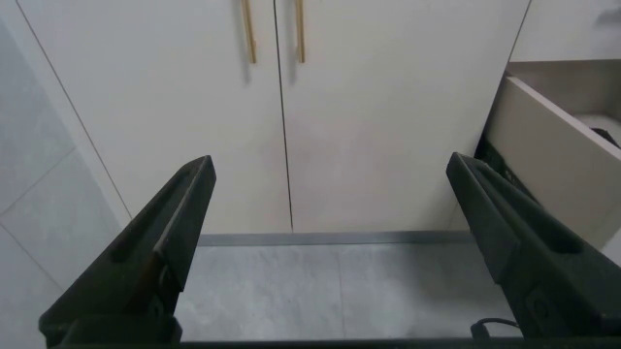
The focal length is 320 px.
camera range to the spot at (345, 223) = 0.773 metres
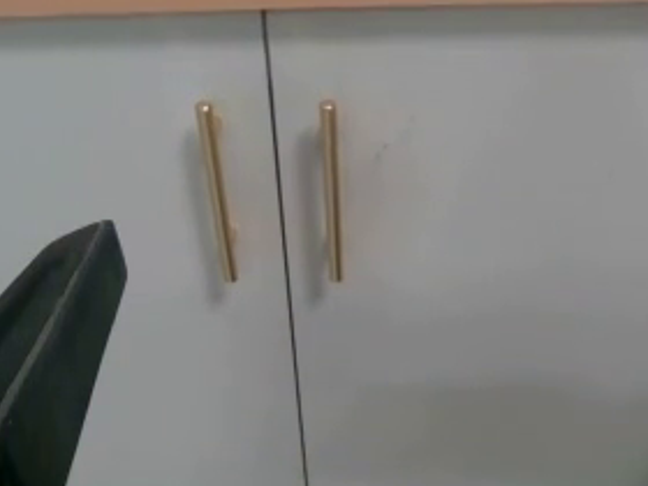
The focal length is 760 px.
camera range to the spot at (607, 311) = 0.586 metres
